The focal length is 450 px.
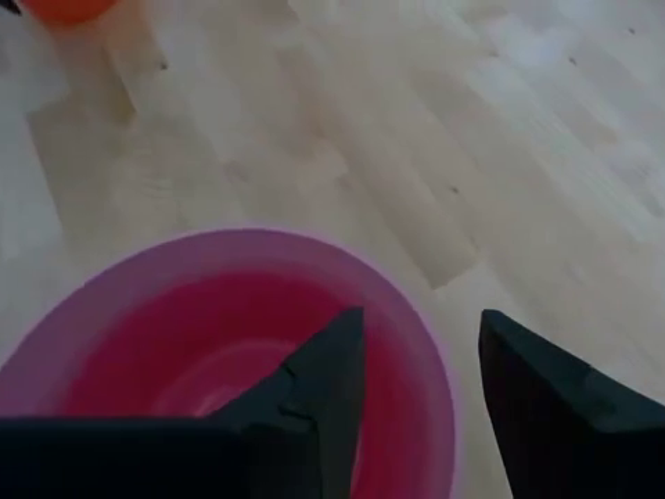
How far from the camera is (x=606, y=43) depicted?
0.388 meters

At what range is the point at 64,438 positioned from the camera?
39 mm

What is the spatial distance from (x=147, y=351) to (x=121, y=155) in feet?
0.836

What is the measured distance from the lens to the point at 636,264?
0.987 feet

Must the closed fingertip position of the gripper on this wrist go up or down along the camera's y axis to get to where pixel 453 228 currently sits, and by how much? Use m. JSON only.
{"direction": "up", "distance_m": 0.035}

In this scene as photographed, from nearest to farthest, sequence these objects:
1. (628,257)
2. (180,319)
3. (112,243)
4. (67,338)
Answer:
(67,338), (180,319), (628,257), (112,243)

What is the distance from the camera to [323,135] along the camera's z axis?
14.90 inches

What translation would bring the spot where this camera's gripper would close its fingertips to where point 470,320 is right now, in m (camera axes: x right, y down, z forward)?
(0.072, 0.029, 0.191)

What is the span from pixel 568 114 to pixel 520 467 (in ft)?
1.183

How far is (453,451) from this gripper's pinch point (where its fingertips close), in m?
0.063

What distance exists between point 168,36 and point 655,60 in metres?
0.452

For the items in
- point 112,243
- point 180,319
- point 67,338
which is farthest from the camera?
point 112,243

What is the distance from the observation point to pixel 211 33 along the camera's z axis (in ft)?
1.464

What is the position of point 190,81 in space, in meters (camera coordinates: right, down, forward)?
(-0.127, -0.152, 0.423)

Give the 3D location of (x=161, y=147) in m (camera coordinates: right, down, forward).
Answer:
(-0.141, -0.085, 0.393)

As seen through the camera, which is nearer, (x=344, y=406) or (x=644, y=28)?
(x=344, y=406)

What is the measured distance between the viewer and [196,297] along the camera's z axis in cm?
19.3

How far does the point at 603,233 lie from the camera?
0.313 meters

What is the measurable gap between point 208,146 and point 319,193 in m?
0.107

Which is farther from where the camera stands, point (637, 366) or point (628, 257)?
point (628, 257)

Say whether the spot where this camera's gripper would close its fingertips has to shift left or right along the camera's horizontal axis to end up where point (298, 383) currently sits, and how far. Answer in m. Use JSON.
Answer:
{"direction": "left", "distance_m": 0.026}

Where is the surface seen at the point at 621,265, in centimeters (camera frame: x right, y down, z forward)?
(20.5, 1.1, 30.2)

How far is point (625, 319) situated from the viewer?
0.286 meters

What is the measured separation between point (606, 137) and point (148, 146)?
37.7cm

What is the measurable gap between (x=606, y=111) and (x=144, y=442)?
1.389 ft

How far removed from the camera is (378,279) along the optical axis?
0.178 meters

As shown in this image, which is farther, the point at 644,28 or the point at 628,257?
the point at 644,28
